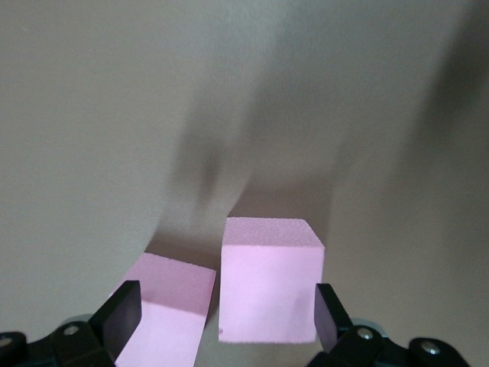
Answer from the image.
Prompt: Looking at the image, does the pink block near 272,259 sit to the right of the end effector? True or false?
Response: true

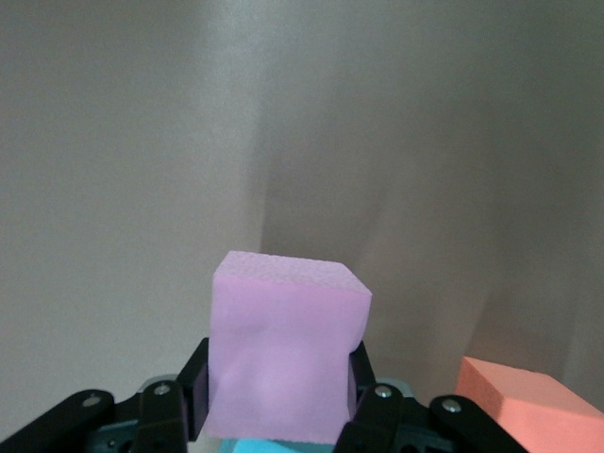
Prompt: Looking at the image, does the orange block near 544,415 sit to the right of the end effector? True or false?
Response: true

